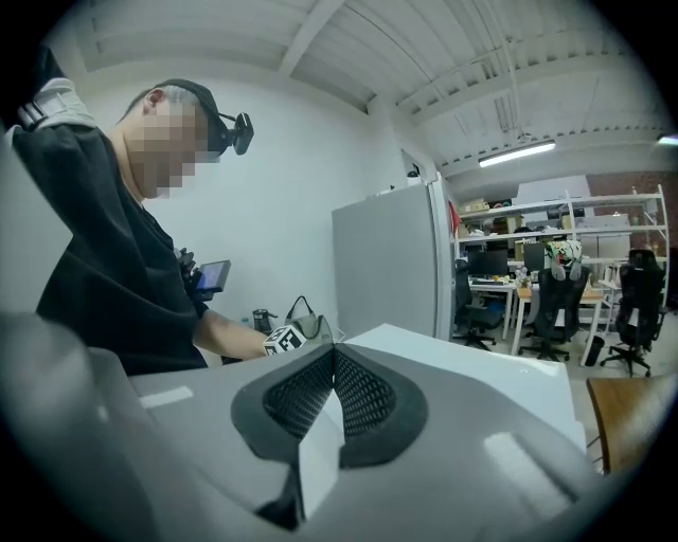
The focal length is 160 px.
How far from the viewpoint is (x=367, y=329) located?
0.718 meters

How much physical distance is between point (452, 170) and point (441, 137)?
0.914m

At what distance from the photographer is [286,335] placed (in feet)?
1.138

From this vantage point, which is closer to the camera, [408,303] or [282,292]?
[408,303]

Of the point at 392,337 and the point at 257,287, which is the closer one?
the point at 392,337

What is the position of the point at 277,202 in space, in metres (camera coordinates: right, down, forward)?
(-0.317, -0.340, 0.775)

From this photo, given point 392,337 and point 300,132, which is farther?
point 300,132

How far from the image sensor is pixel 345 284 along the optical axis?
2.579ft

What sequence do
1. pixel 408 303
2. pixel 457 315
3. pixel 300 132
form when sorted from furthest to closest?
pixel 457 315, pixel 300 132, pixel 408 303

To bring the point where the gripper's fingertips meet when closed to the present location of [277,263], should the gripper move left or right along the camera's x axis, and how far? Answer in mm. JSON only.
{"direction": "left", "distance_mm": 298}

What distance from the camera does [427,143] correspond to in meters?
1.526

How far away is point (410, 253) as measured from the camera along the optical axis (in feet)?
1.837

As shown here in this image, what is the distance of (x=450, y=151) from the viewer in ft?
6.228

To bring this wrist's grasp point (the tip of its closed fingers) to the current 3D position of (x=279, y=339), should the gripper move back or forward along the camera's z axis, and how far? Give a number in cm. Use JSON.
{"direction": "forward", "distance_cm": 22.6}

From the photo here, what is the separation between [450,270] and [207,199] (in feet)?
3.345

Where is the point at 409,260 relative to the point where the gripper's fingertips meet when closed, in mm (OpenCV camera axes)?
(268, -80, 458)

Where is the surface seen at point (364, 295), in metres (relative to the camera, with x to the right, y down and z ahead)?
(0.119, 0.124, 0.714)

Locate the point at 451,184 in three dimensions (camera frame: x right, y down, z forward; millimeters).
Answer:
(2179, -1609, 2529)

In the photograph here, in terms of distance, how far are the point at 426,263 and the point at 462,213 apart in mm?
2476

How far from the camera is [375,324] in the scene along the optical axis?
0.684 metres

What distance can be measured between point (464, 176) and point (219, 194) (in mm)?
3608

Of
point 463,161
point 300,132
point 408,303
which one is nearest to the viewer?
point 408,303

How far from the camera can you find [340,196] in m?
1.016

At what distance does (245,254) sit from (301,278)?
30.9 cm

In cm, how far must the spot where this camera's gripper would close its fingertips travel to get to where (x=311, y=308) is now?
80.2

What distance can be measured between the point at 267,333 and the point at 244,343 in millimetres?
332

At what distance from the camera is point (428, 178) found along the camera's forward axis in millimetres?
1387
